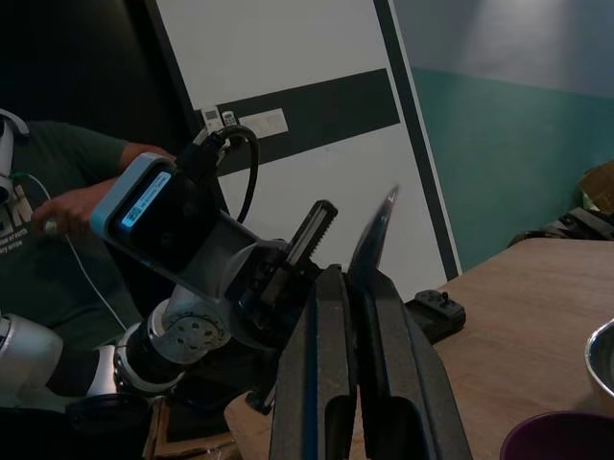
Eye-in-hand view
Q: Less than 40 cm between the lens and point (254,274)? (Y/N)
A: Y
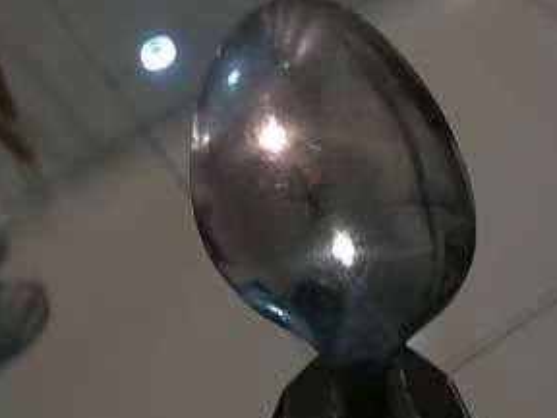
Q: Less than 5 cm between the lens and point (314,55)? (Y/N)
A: N
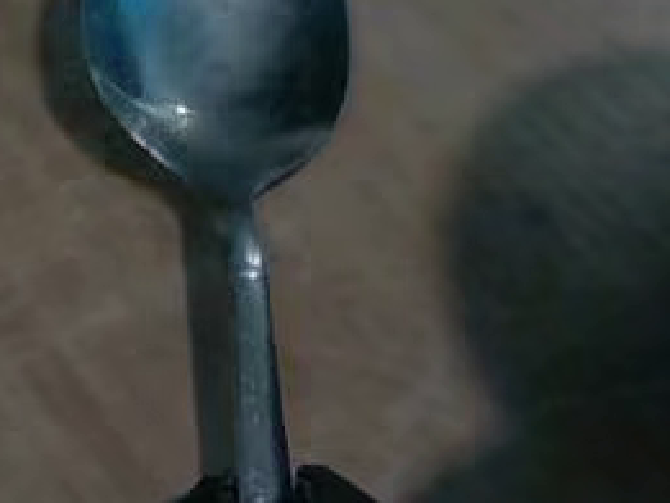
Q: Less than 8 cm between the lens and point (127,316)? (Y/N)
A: N
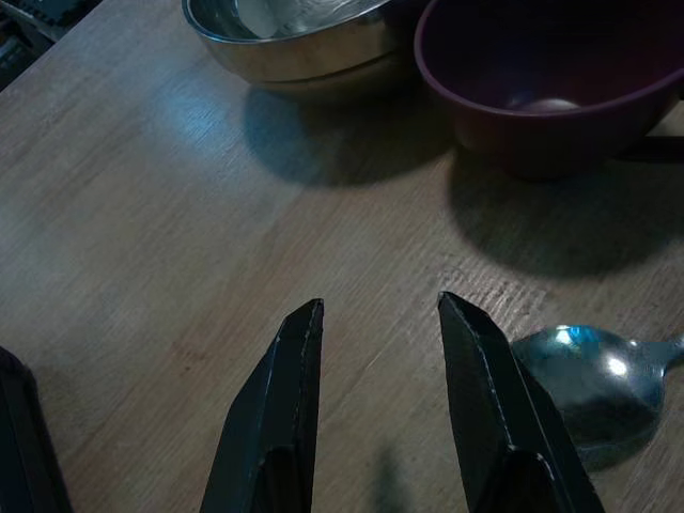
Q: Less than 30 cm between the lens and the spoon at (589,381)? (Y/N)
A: Y
